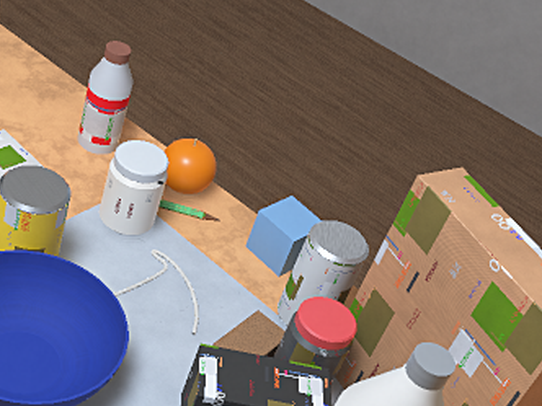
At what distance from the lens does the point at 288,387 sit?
3.141 ft

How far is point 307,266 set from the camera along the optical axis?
107.8cm

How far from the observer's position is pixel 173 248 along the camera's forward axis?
117.6 cm

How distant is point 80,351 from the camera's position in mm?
1003

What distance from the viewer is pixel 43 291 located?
3.370 ft

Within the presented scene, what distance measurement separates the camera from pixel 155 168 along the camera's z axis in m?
1.12

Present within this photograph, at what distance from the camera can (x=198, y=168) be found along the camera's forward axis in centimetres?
121.7

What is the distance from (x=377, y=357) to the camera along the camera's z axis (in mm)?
1032

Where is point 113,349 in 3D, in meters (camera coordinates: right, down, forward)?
(-0.154, 0.144, 0.982)

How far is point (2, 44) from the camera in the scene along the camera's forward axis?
138.5cm
